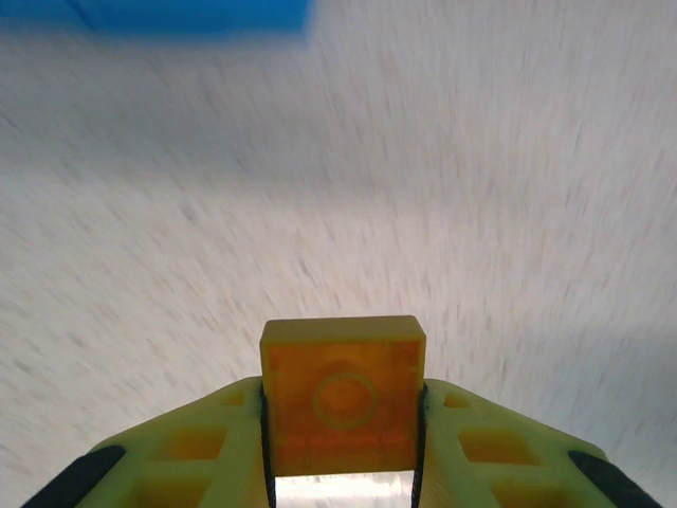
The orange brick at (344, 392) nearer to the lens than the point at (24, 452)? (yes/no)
Yes
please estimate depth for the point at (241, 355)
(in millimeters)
About 236 millimeters
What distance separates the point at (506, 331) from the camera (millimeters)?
About 275 millimeters
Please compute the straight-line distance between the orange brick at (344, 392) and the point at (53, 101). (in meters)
About 0.236 meters
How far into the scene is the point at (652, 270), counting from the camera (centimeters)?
About 30.5 centimeters
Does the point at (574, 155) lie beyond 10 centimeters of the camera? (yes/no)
Yes
